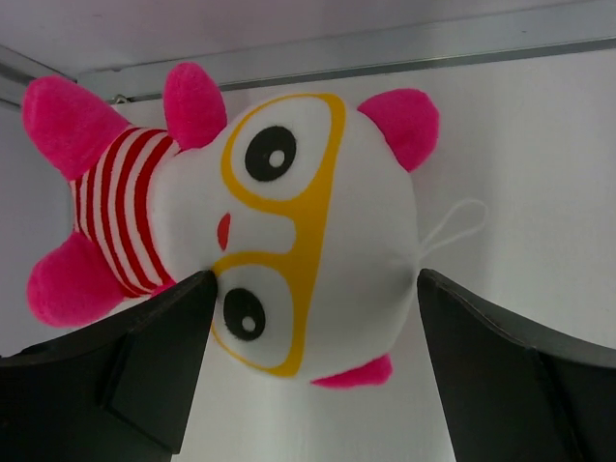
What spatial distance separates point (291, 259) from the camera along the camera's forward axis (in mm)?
125

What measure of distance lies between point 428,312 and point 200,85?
5.01 inches

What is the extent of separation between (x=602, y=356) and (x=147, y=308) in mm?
102

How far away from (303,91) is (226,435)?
7.89 inches

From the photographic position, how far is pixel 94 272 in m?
0.17

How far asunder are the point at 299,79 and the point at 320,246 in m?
0.13

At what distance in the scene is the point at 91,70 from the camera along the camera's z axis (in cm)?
25.5

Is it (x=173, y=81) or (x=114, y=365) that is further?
(x=173, y=81)

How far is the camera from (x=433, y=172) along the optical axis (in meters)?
0.19

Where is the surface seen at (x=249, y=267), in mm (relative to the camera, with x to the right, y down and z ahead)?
(-20, 12, 129)

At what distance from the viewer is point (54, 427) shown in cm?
6.3

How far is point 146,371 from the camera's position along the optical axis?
0.300 feet

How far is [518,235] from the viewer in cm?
17.8

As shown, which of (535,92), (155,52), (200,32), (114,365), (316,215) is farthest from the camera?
(155,52)

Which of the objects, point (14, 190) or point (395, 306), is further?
point (14, 190)

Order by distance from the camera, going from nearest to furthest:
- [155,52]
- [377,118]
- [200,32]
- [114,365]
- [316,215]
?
[114,365]
[316,215]
[377,118]
[200,32]
[155,52]

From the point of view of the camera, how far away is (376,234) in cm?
12.6

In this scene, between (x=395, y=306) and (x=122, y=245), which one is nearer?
(x=395, y=306)

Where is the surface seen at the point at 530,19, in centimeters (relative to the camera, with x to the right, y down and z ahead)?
(11.0, -10.4, 18.3)

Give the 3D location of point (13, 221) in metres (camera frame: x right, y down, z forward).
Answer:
(-0.203, -0.006, 0.259)

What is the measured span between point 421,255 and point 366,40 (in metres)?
0.12

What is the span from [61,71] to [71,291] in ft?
0.59

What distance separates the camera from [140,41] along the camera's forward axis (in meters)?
0.22
